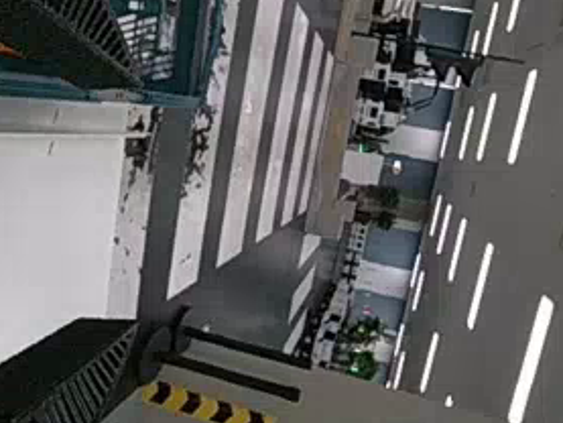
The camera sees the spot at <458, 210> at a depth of 362 in.
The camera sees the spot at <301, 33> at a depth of 167 in.
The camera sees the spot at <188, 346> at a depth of 121 in.
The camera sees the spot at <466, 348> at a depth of 244 in.
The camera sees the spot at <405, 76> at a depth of 383 in.
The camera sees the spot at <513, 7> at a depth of 308 in.
